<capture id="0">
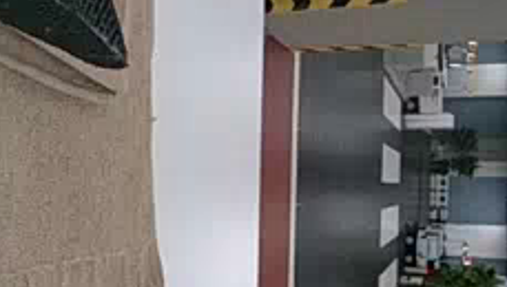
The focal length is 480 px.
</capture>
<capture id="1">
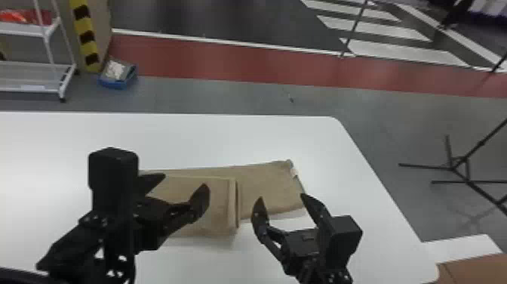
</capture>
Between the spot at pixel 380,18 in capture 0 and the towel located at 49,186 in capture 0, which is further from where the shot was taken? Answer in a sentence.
The spot at pixel 380,18 in capture 0, it's more distant.
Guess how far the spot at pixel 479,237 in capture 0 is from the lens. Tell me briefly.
Somewhere near 8.45 m.
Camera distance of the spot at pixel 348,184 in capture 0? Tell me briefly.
4.71 m, roughly.
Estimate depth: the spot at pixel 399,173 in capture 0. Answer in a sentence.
It's about 8.03 m away.
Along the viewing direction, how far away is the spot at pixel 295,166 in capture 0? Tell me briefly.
Estimated at 3.34 m.
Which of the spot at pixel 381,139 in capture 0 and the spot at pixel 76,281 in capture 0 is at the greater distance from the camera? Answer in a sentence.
The farther one is the spot at pixel 381,139 in capture 0.
